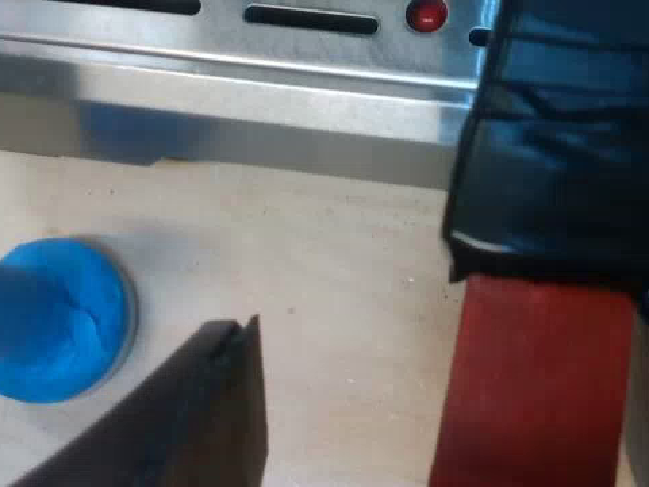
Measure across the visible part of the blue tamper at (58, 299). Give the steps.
Real size: about 5.0 cm
Endpoints: (58, 238), (58, 402)
Size in the image = 402 - 238 = 164 px
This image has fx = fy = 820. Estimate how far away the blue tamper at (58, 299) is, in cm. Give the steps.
Distance from the camera = focal length * real size / size in the image = 820 * 5.0 / 164 = 25.0 cm
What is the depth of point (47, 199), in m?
0.278
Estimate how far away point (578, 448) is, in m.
0.089
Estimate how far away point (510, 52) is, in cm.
9.8
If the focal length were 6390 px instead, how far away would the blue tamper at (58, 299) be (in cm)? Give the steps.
Distance from the camera = focal length * real size / size in the image = 6390 * 5.0 / 164 = 194.8 cm
